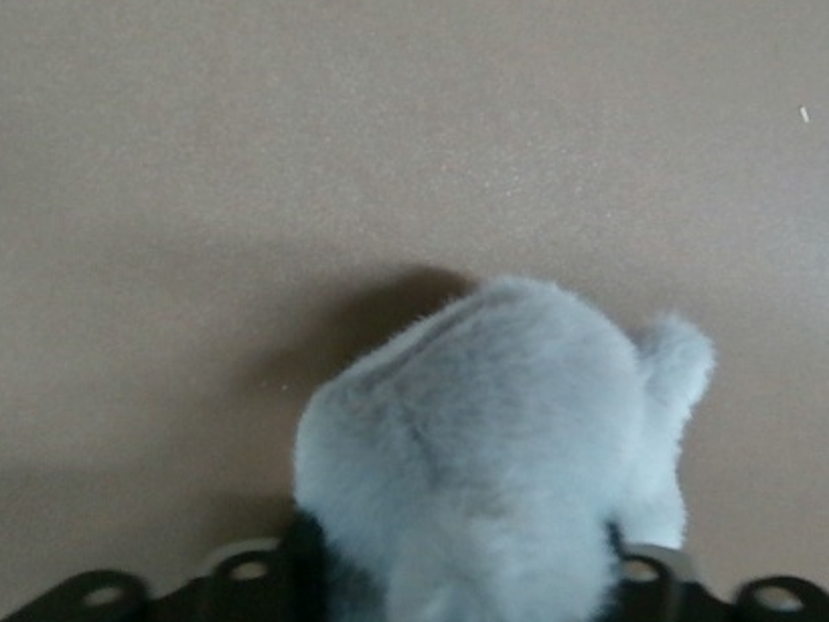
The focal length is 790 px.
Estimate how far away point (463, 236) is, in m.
0.177
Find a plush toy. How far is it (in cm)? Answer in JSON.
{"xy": [479, 462], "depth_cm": 12.3}
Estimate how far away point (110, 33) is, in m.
0.141
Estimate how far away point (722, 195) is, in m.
0.212
